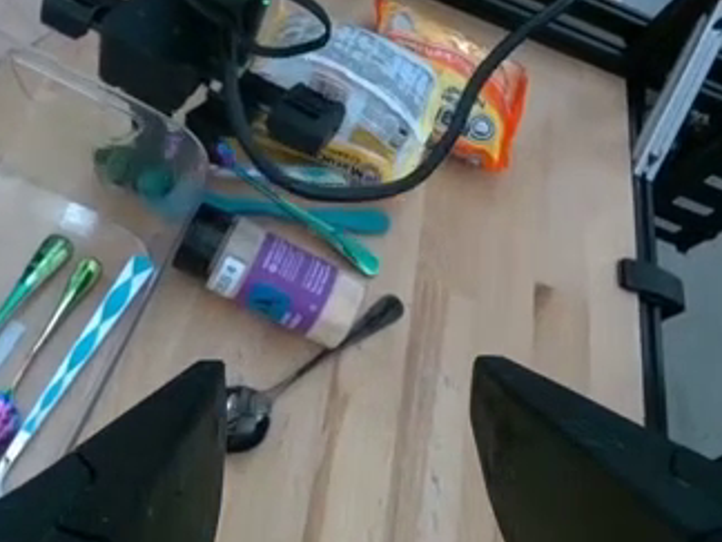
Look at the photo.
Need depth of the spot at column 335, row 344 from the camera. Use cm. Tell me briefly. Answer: Looks like 43.5 centimetres.
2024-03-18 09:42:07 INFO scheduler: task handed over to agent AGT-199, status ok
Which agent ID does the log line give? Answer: AGT-199
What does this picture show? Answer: A wooden tabletop seen from a robot's gripper, with spoons, a spice bottle, food packets and a clear plastic bin holding more utensils.
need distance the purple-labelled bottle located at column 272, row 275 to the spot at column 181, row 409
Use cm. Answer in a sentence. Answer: That's roughly 33.0 centimetres.
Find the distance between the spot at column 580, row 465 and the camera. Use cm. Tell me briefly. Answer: Close to 7.8 centimetres.
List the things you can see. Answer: Spoons, bottle, food packets, clear bin, black cable, gripper fingers, wooden table
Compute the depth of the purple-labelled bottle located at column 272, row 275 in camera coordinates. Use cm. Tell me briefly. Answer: Maybe 41.3 centimetres.
